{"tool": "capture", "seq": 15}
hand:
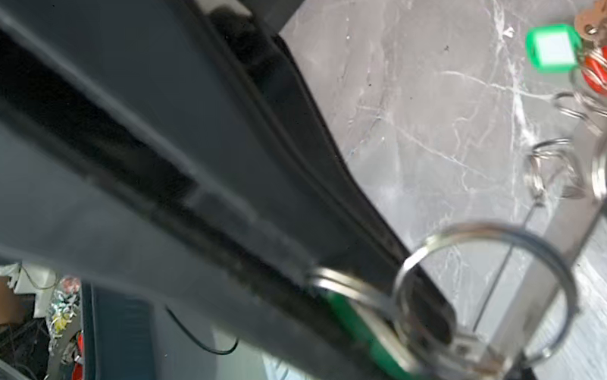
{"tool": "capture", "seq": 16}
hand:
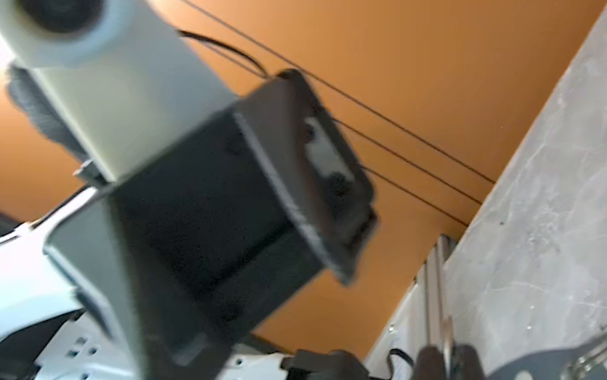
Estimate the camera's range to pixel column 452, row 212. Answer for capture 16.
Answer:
72.0 centimeters
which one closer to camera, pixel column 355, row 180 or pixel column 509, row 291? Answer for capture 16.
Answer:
Pixel column 355, row 180
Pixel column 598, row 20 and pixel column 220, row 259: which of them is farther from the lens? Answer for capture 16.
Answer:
Pixel column 598, row 20
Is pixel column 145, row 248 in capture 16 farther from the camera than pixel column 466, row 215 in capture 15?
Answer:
Nope
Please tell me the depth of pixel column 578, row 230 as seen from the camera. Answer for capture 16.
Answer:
39.5 centimeters
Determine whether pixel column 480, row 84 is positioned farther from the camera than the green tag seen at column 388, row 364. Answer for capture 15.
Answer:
Yep
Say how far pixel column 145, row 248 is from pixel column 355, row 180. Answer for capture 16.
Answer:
7.4 centimeters
